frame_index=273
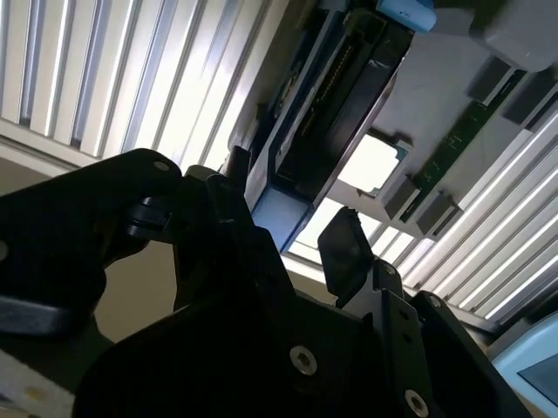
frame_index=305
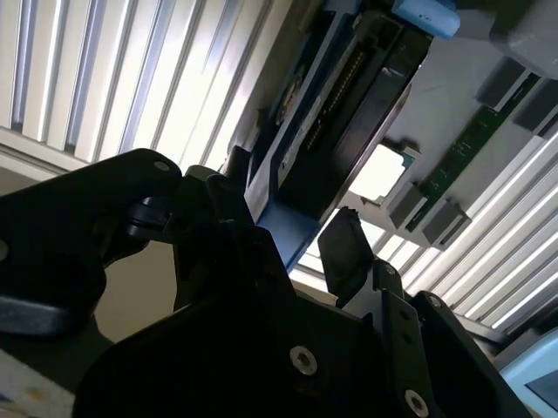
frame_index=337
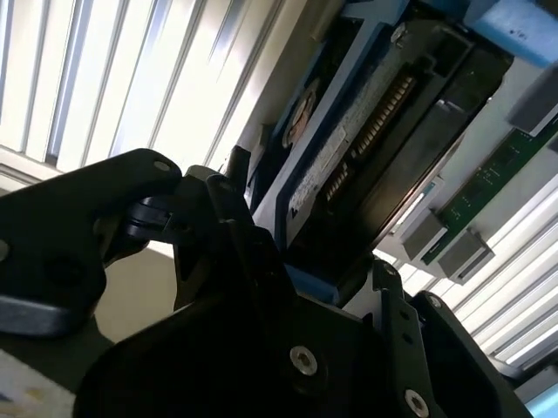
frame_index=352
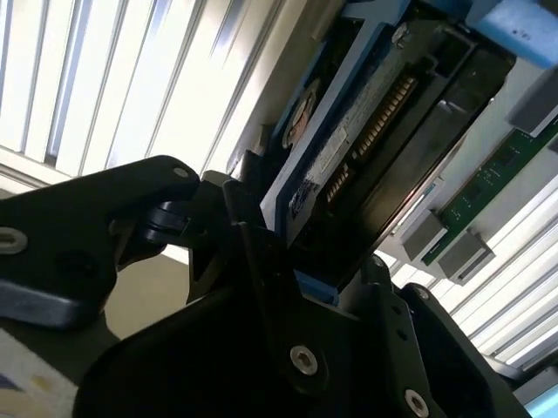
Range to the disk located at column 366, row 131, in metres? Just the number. 0.096
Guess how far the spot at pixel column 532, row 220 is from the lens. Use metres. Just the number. 0.263
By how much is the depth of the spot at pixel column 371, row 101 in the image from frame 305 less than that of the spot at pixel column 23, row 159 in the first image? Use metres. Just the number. 0.206
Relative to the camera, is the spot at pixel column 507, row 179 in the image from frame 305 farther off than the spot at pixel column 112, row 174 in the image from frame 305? yes
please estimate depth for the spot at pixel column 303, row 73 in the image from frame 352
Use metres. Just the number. 0.202
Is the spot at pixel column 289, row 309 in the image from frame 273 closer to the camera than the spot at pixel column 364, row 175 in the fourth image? yes
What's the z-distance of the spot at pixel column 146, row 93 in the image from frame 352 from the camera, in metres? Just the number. 0.233
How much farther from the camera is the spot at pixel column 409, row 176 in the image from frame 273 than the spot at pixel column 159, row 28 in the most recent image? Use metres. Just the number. 0.081
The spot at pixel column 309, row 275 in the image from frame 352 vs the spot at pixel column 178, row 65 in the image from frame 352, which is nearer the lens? spot at pixel column 309, row 275 in the image from frame 352
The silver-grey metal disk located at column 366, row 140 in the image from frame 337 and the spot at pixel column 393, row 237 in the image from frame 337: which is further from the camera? spot at pixel column 393, row 237 in the image from frame 337
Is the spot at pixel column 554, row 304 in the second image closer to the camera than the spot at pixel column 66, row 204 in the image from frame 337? no
